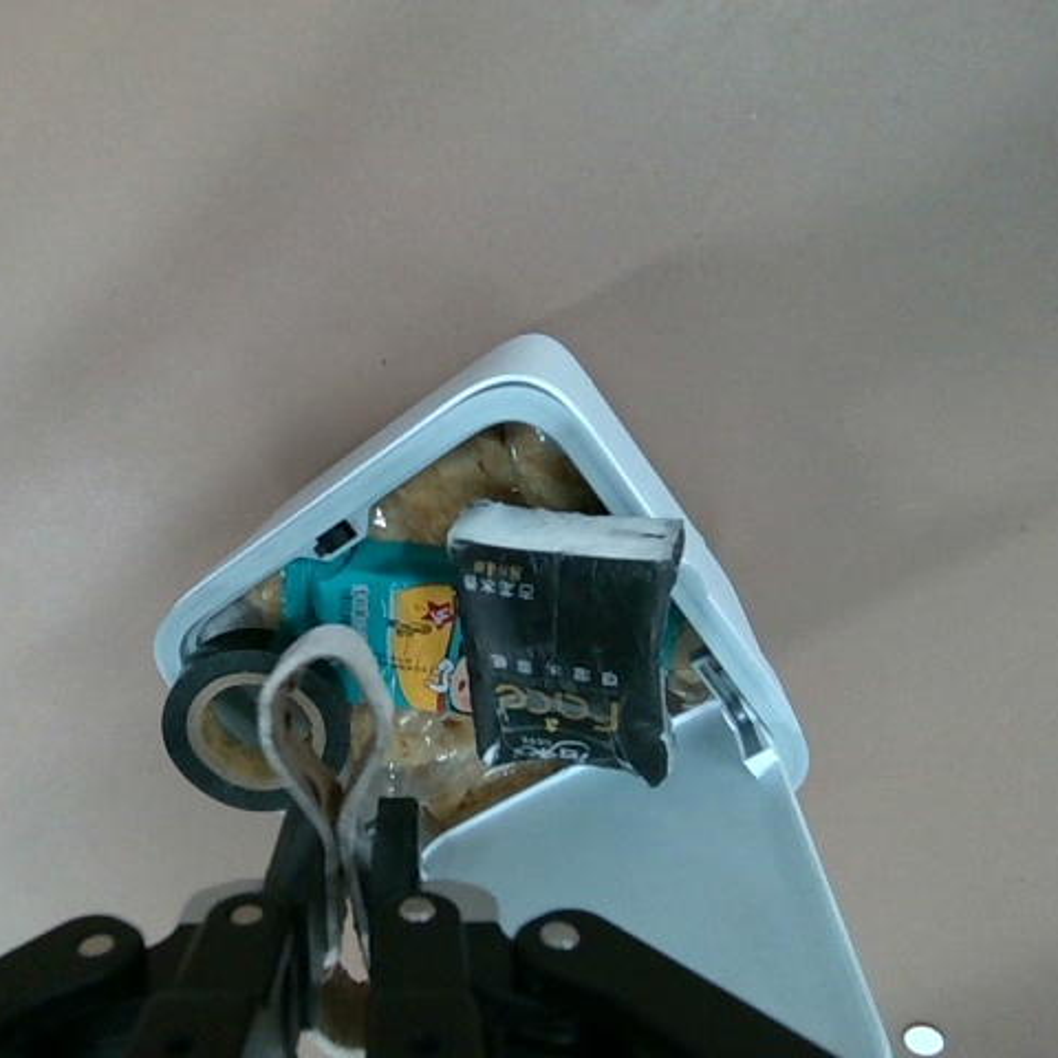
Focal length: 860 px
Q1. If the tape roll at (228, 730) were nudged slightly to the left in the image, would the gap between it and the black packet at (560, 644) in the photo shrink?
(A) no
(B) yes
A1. (A)

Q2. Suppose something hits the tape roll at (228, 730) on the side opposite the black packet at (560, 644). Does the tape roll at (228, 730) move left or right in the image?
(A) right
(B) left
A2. (A)

